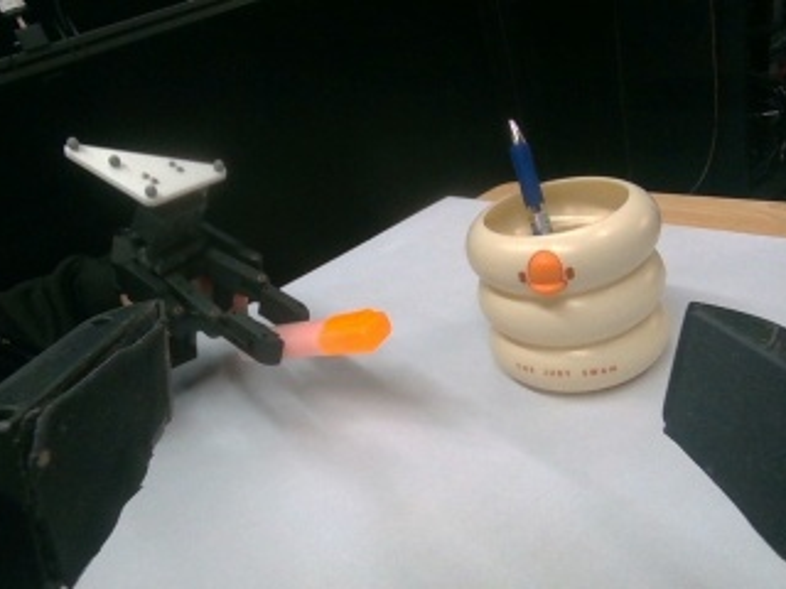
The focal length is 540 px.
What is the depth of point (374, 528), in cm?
26.6
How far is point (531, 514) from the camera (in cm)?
24.6
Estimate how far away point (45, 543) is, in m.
0.061
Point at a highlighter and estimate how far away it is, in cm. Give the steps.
Position in the image: (335, 332)
Opposite edges: (332, 316), (339, 355)
Apparent size = √((339 − 332)² + (355 − 316)²) = 40 px
Actual size ≈ 2.3 cm
Distance from the camera = focal length × actual size ÷ apparent size = 540 × 2.3 ÷ 40 = 31.1 cm
